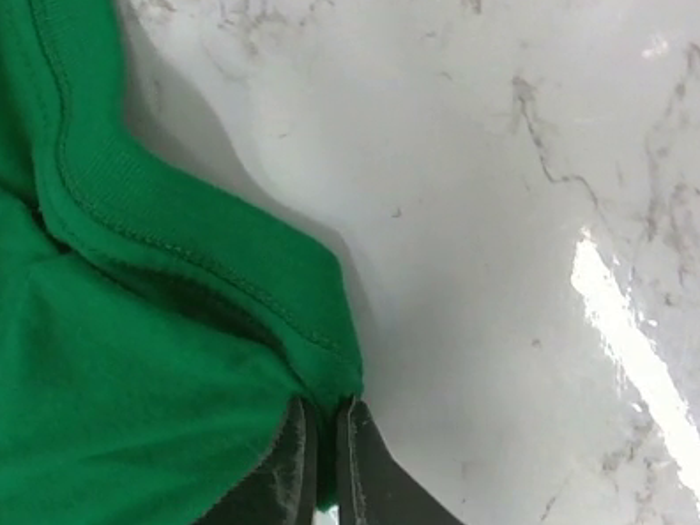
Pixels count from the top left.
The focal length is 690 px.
range to the spot at (34,511) (centimeters): 16
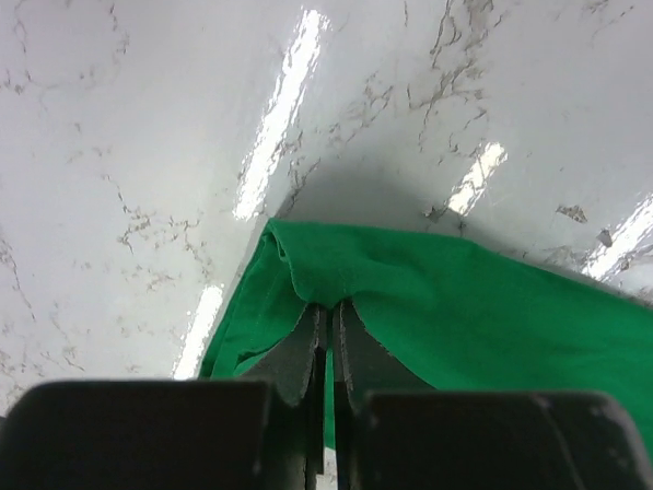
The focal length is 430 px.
range to the spot at (447,287) (centimeters): 20
